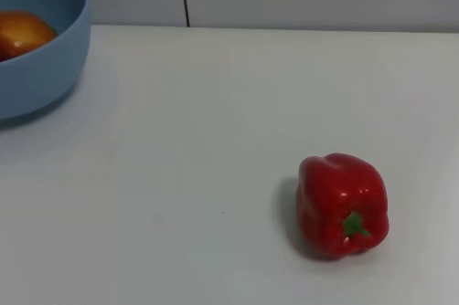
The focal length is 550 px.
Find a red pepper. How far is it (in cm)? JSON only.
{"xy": [343, 205], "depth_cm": 42.0}
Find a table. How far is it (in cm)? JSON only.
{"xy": [183, 173], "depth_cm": 51.0}
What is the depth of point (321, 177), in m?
0.433
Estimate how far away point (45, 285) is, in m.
0.432
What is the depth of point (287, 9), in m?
0.627
